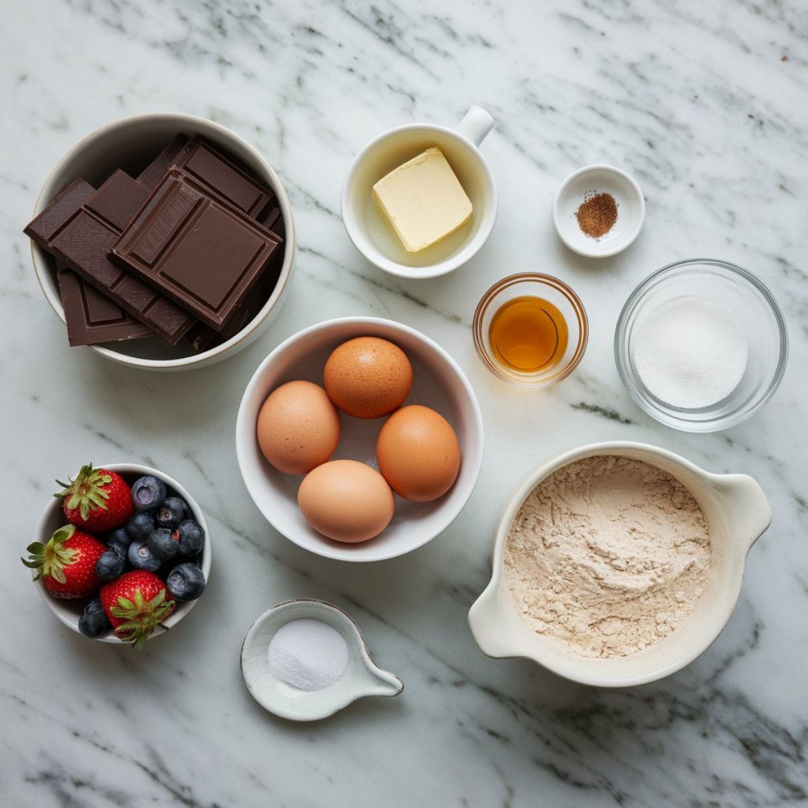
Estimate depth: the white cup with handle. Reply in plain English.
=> I'd estimate 26.2 in.
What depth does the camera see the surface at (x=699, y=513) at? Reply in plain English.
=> Estimated at 25.0 in.
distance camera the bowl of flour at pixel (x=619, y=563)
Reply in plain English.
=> Approximately 24.6 in.
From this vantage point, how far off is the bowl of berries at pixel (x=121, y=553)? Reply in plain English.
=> Maybe 24.8 in.
